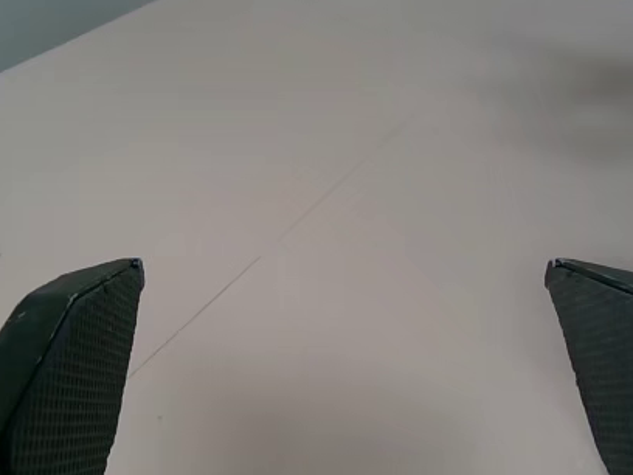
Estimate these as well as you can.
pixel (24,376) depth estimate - 0.063 m
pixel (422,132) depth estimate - 0.465 m
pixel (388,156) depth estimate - 0.445 m
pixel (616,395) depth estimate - 0.085 m
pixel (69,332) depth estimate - 0.071 m
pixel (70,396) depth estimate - 0.071 m
